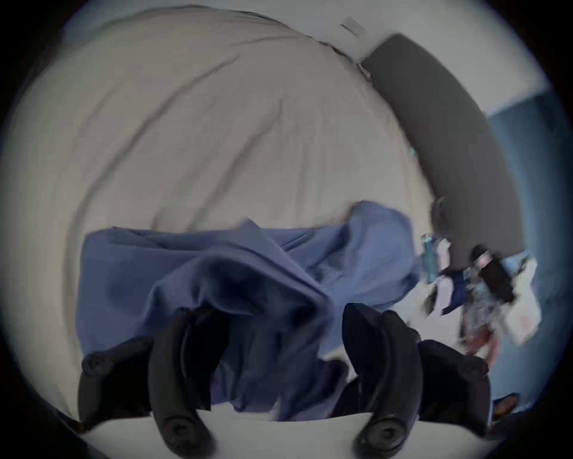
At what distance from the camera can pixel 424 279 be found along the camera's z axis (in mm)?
428

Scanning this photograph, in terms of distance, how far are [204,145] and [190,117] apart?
0.143ft

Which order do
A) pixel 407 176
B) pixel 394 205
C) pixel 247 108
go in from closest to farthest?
pixel 247 108 < pixel 394 205 < pixel 407 176

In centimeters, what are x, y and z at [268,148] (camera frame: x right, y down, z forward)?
(-2.2, -9.6, 18.5)

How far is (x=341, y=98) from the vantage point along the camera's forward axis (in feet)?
1.177

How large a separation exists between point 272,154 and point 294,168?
0.032m

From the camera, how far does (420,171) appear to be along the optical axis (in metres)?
0.663

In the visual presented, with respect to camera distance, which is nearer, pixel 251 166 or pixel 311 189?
pixel 251 166

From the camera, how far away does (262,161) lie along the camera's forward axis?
17.7 cm

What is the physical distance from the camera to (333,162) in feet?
0.820

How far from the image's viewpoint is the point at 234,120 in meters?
0.168

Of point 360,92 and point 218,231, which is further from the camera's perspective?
point 360,92

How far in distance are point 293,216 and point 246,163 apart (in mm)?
75

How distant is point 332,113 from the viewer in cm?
29.8

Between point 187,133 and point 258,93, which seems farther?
point 258,93

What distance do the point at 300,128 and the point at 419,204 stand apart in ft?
1.848

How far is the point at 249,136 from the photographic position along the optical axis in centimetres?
17.4

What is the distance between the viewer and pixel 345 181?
0.836ft

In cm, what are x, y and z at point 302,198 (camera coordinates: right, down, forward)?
(1.9, -3.7, 19.6)

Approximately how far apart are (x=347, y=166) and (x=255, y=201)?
7.64 inches

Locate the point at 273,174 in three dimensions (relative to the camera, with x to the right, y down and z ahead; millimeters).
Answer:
(-15, -62, 181)

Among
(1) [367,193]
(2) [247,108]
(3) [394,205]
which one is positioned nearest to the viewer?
(2) [247,108]

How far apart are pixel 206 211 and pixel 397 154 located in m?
0.656
